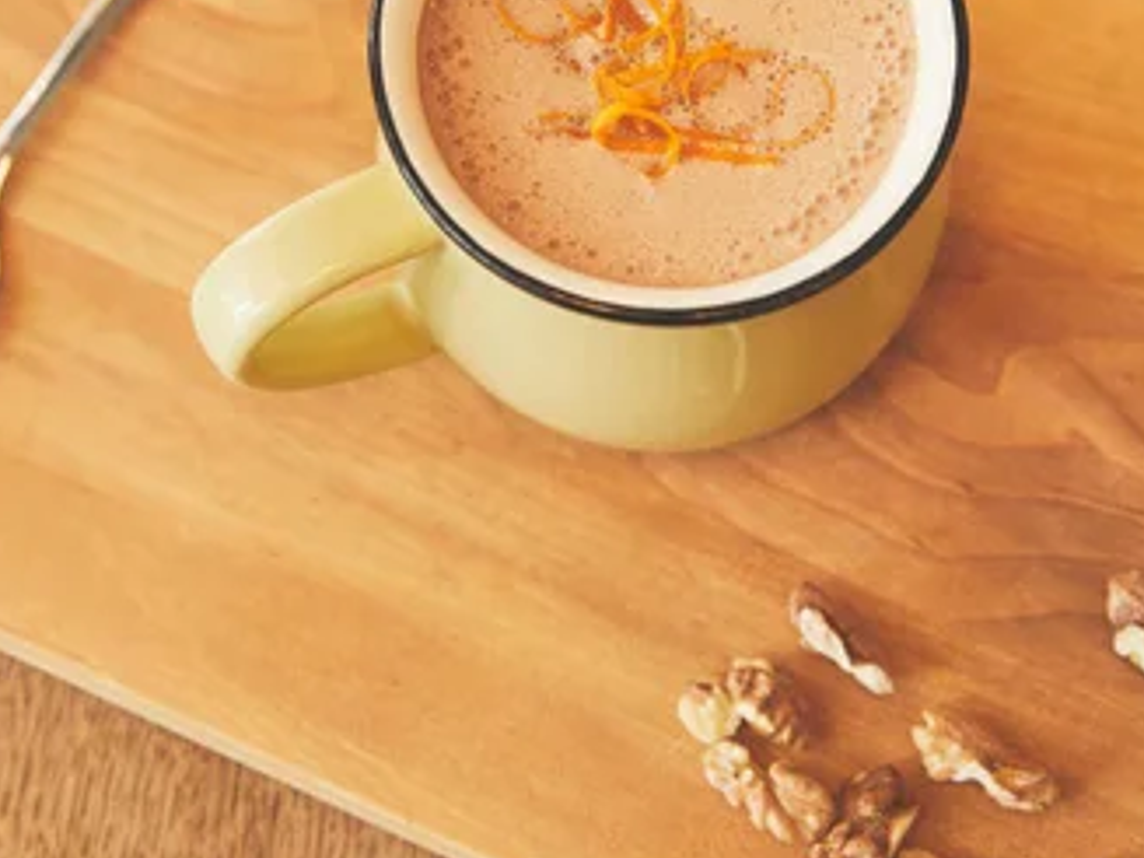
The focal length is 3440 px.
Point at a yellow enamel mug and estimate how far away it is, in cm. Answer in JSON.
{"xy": [558, 306], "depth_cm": 49.1}
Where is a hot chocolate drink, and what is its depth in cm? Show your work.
Pixel: (666, 57)
Edges: (418, 40), (911, 75)
Size in the image = √((911 - 418)² + (75 - 40)²) = 494 px
Actual size ≈ 7.4 cm
Distance = focal length · actual size / size in the image = 3440 · 7.4 / 494 = 51.5 cm
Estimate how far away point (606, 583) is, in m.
0.546
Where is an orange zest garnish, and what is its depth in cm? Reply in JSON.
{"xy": [659, 71], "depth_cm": 51.0}
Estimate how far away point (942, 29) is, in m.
0.509
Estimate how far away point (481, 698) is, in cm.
53.9
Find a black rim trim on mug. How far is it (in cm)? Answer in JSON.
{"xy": [634, 309], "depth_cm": 48.4}
